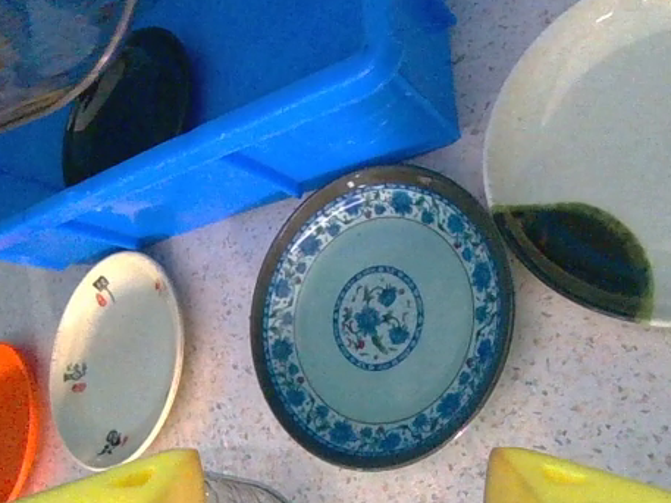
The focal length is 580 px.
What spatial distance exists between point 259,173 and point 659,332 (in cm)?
19.6

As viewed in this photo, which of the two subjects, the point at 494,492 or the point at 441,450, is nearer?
the point at 494,492

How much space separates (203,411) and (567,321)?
0.225m

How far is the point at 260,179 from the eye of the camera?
0.992 ft

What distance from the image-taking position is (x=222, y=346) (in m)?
0.360

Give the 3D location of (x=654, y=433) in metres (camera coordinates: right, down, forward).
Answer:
(0.121, 0.069, 0.215)

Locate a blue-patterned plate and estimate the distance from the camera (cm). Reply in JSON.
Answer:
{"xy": [381, 316], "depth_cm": 29.3}

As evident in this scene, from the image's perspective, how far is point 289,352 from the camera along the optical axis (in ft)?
1.044

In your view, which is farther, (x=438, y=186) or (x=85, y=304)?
(x=85, y=304)

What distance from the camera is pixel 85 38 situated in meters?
0.254

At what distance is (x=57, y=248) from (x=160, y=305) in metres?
0.086

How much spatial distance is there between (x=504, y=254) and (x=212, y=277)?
0.670 feet

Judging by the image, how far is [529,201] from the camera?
0.258 m

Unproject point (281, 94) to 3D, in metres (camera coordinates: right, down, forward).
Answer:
(-0.022, -0.063, 0.233)

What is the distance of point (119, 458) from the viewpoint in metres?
0.372

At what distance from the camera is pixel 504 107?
0.866ft

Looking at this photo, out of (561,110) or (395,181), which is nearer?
(561,110)

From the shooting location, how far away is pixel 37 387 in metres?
0.474
